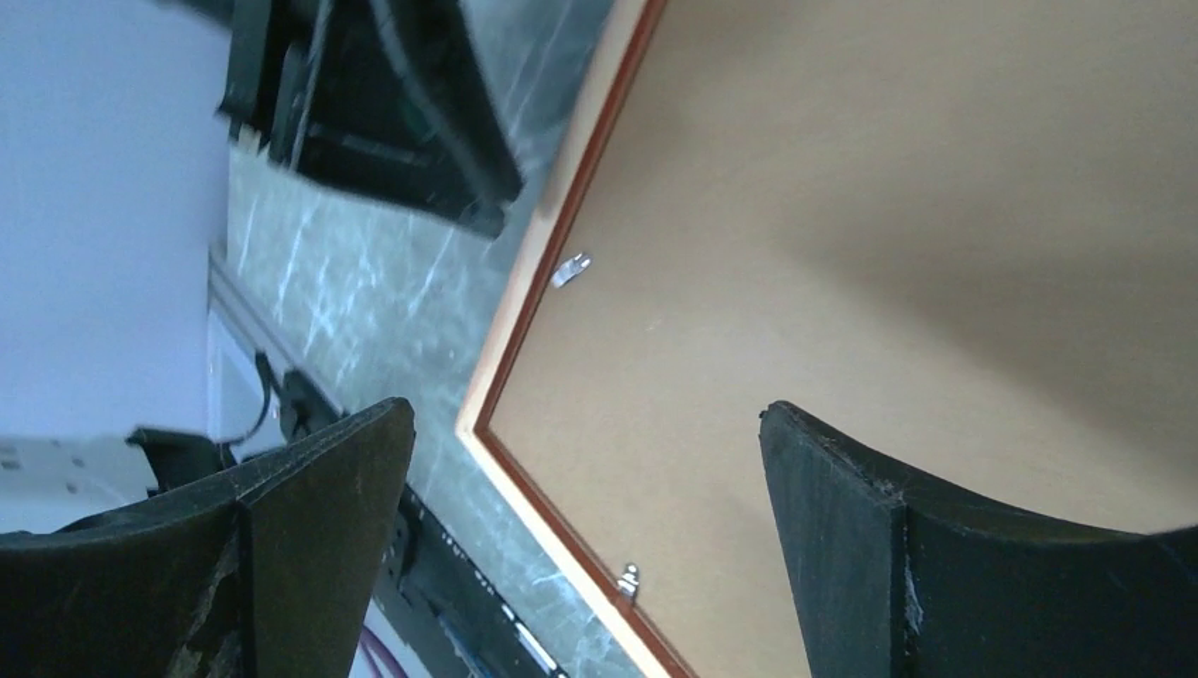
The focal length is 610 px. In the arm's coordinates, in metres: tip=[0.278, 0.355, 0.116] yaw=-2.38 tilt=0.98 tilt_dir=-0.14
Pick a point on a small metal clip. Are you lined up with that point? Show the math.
Small metal clip: at (575, 264)
Spot straight below the gripper: (786, 353)
Offset right in the picture ≈ -0.102 m
Offset up in the picture ≈ 0.029 m
Picture right, in the arm's axes = (cos(yaw), sin(yaw)) = (cos(-2.38), sin(-2.38)) = (-0.724, -0.690)
Picture up, in the arm's axes = (-sin(yaw), cos(yaw)) = (0.690, -0.724)
Move = offset right × picture right + offset up × picture up = -0.102 × (-0.724, -0.690) + 0.029 × (0.690, -0.724) = (0.094, 0.049) m
Goal = tip + move = (0.278, 0.355) + (0.094, 0.049) = (0.372, 0.404) m
Length of the move = √(0.094² + 0.049²) = 0.106 m
Lined up (within 0.02 m)? 0.106 ≥ 0.02, so no
